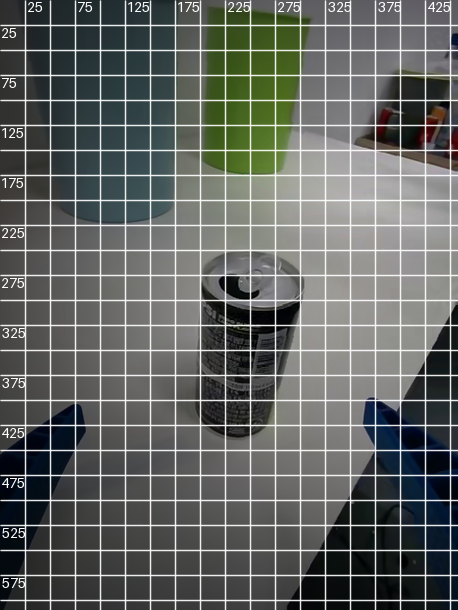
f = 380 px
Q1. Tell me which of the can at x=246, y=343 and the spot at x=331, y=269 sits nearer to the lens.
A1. The can at x=246, y=343.

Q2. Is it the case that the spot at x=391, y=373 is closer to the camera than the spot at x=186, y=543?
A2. No.

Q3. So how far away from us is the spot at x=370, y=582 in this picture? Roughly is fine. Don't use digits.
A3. Seventy-seven centimetres.

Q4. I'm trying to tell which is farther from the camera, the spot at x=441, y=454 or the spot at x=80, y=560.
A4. The spot at x=80, y=560.

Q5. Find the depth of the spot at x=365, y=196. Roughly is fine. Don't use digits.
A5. Sixty centimetres.

